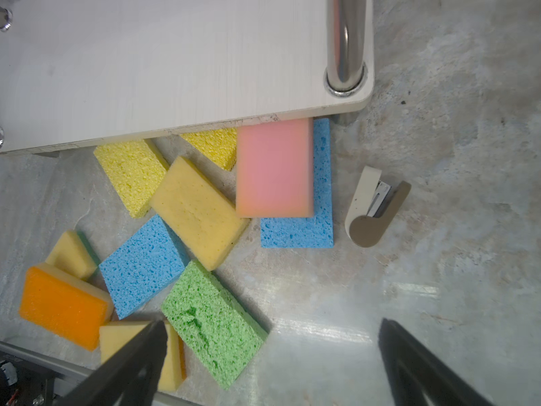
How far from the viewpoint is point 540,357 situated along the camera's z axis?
0.583ft

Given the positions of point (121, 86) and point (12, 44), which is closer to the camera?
point (121, 86)

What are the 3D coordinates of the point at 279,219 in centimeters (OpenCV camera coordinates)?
(1.0, 1.7, 24.2)

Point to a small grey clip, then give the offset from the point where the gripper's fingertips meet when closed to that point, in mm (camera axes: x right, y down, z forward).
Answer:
(373, 207), offset (91, -47, 110)

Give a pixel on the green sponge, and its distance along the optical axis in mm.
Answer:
(211, 320), 256 mm

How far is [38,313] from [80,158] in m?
0.211

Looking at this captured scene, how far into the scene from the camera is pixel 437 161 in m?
0.210

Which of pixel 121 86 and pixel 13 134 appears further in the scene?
pixel 13 134

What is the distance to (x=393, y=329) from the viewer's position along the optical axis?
0.084 m

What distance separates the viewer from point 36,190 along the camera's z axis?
1.302ft

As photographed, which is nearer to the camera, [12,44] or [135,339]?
[135,339]

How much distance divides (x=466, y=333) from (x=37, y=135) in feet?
1.697

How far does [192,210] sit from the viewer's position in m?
0.271

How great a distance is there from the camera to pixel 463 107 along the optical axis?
0.677ft

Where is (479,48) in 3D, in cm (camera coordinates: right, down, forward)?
(19.3, -13.3, 20.5)

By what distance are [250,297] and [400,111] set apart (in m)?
0.244

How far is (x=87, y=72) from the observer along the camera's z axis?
0.278 metres

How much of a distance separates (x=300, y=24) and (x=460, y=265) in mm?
244

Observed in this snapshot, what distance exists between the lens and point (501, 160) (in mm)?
195
